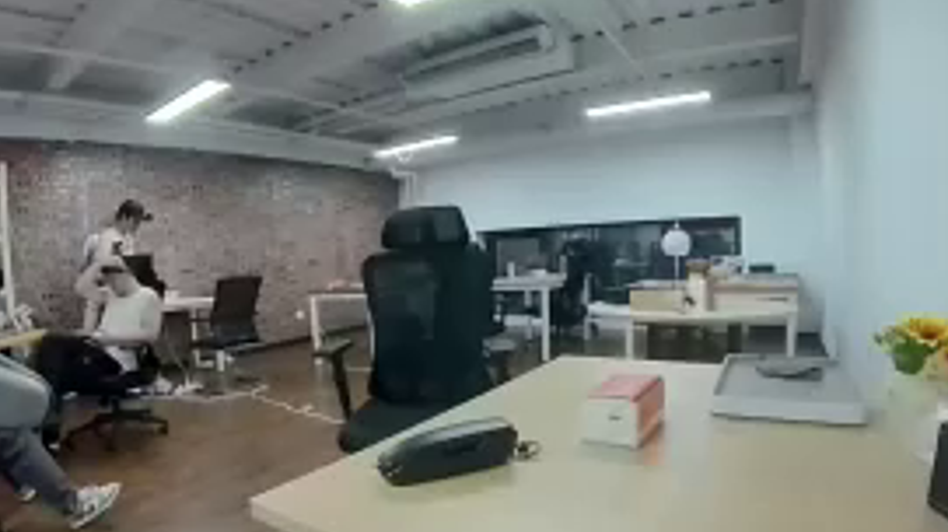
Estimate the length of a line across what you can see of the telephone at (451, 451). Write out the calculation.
True span ≈ 19.1 cm
Opposite edges: (378, 467), (519, 437)
Span in the image = √((519 − 378)² + (467 − 437)²) = 144 px
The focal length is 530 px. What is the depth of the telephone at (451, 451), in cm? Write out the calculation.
Distance = focal length × true span ÷ span in the image = 530 × 19.1 ÷ 144 = 70.3 cm
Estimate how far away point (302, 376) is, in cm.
471.7
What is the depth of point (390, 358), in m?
2.004
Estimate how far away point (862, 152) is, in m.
2.130
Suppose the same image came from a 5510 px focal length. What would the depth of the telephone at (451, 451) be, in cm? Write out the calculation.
Distance = focal length × true span ÷ span in the image = 5510 × 19.1 ÷ 144 = 730.8 cm
